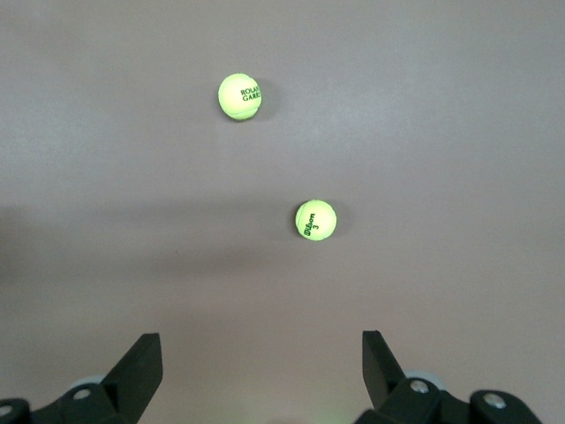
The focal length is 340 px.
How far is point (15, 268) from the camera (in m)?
0.635
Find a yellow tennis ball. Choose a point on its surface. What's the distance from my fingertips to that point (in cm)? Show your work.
Where the fingertips would meet: pixel (262, 337), depth ~ 16.4 cm
Yellow tennis ball: pixel (240, 92), depth ~ 52.0 cm
Ahead = object depth - fingertip depth = 52.0 - 16.4 = 35.6 cm
Right of the fingertips ~ -5.6 cm
Down from the fingertips ~ -24.4 cm
Distance = sqrt(ahead**2 + right**2 + down**2) = sqrt(35.6**2 + (-5.6)**2 + (-24.4)**2) = 43.5 cm
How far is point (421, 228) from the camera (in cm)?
61.6
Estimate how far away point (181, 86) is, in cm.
57.6
